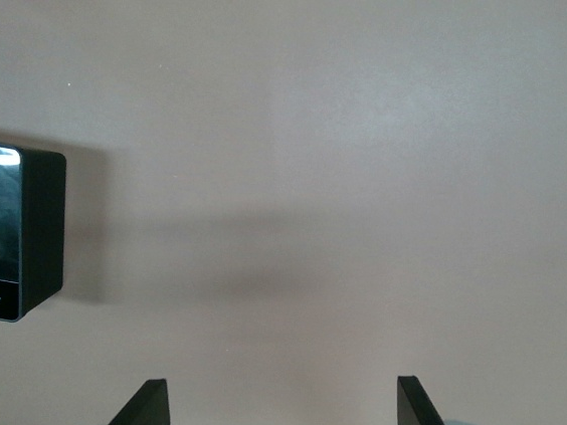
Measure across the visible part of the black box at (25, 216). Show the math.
Physical span ≈ 22.7 cm
Opposite edges: (25, 149), (25, 312)
Span in the image = 312 - 149 = 163 px
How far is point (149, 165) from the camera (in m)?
0.584
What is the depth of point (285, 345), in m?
0.639
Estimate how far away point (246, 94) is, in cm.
55.3
